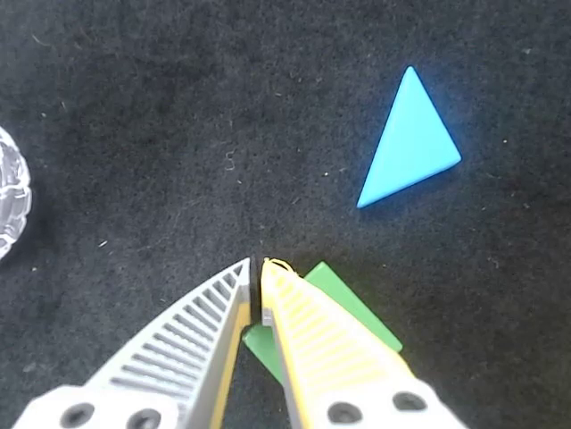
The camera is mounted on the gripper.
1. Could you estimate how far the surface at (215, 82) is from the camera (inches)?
5.5 in
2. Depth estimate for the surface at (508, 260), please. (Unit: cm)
12.7 cm
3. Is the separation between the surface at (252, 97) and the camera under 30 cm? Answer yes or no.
yes
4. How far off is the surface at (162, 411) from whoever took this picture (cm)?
7.0 cm
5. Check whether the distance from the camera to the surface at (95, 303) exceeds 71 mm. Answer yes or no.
yes
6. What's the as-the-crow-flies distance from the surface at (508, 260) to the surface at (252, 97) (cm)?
9.7 cm
